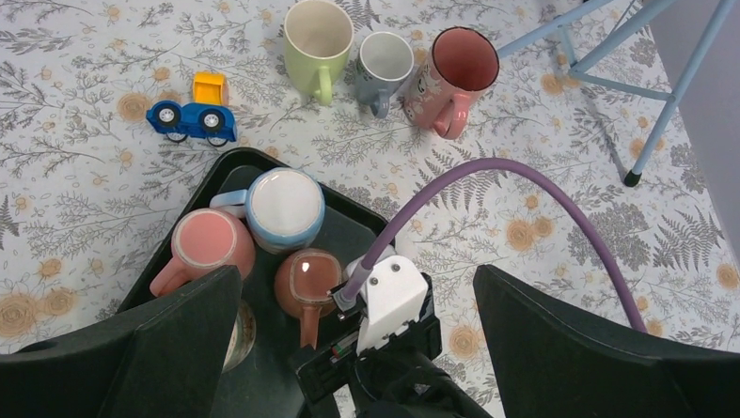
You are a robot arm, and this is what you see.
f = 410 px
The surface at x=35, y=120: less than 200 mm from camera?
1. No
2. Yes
1. No
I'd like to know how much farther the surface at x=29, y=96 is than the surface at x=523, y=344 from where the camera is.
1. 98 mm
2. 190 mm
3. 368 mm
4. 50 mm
3. 368 mm
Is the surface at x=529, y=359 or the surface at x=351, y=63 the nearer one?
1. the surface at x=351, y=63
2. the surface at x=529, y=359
2. the surface at x=529, y=359
